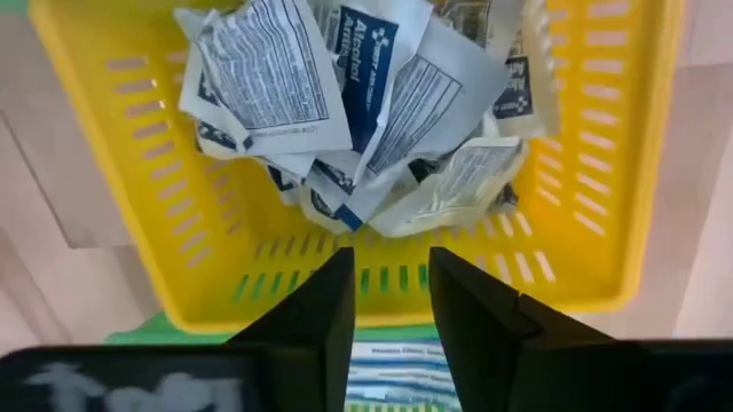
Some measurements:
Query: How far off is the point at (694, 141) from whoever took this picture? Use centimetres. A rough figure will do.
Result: 15
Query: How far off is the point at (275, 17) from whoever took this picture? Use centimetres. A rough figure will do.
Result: 9
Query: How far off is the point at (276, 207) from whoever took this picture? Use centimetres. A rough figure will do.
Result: 17
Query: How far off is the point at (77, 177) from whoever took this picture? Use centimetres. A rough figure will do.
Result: 18
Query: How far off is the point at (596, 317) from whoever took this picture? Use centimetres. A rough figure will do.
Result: 18
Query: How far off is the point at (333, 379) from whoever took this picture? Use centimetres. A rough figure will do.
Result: 7
